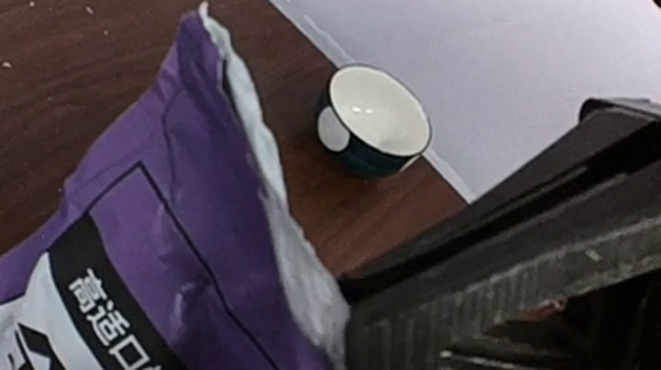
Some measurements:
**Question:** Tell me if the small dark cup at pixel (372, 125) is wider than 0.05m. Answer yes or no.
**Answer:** Yes

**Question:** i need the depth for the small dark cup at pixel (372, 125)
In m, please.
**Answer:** ~0.509m

